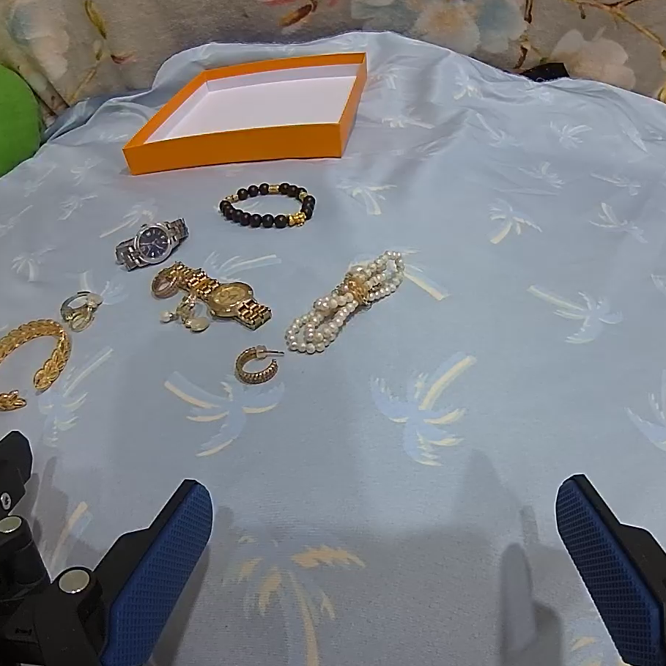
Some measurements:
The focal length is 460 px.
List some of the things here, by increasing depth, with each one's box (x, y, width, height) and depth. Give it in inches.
gold wristwatch: [152, 263, 119, 67], 8.1 in
silver ring: [60, 291, 43, 40], 8.2 in
pearl bracelet: [286, 251, 118, 103], 8.2 in
silver wristwatch: [116, 218, 72, 52], 9.3 in
black bead bracelet: [218, 183, 97, 45], 10.8 in
orange box: [123, 53, 243, 121], 16.2 in

